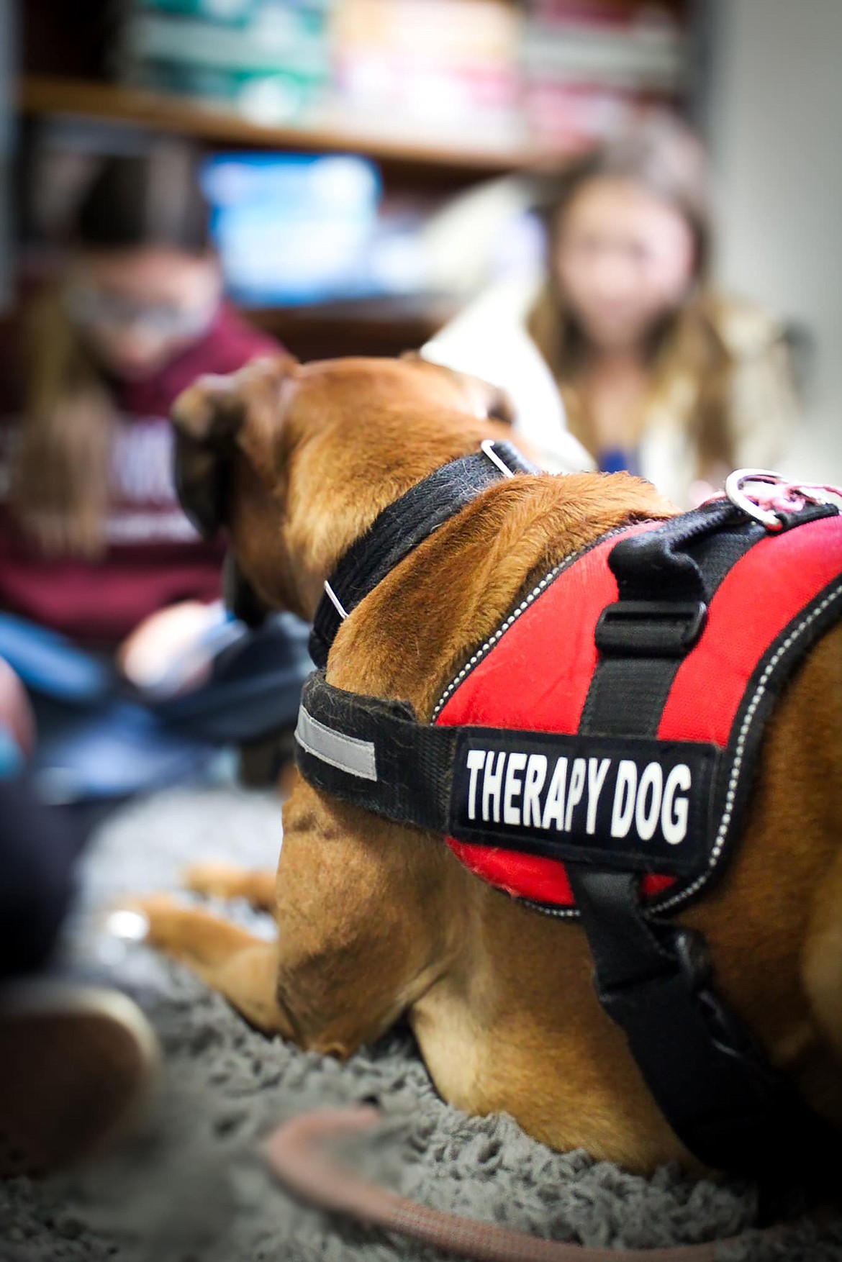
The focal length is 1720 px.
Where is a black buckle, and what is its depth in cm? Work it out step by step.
Position in the image: (650, 627)
Edge pixels: (595, 634), (704, 621)
Size in the image = √((704 − 595)² + (634 − 621)²) = 110 px
Physical size ≈ 5.1 cm
Distance = focal length × physical size ÷ size in the image = 1720 × 5.1 ÷ 110 = 79.7 cm
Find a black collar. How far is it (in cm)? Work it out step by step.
Position in the image: (408, 533)
Edge pixels: (309, 639), (504, 442)
Size in the image = √((504 − 309)² + (639 − 442)²) = 277 px
Physical size ≈ 14.7 cm
Distance = focal length × physical size ÷ size in the image = 1720 × 14.7 ÷ 277 = 91.3 cm
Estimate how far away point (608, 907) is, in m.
0.780
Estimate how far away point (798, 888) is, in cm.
77.1
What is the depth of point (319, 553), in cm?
95.2
